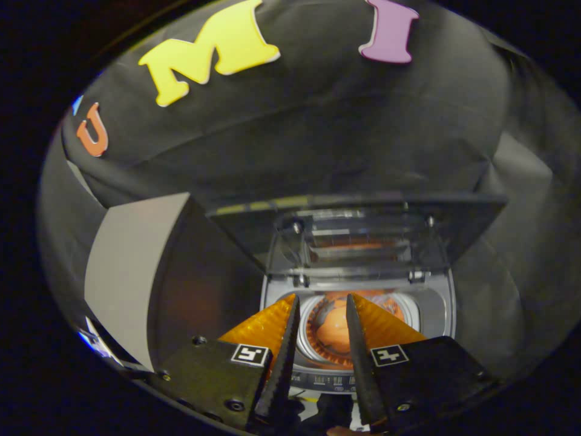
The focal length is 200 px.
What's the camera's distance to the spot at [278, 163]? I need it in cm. 64.2 cm
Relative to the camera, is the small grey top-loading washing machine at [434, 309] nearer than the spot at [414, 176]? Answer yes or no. yes
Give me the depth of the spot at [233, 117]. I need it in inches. 17.4 in
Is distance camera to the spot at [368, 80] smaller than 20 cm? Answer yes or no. no
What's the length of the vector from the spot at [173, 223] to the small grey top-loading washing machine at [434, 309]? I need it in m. 0.450 m
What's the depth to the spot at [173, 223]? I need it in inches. 8.7 in
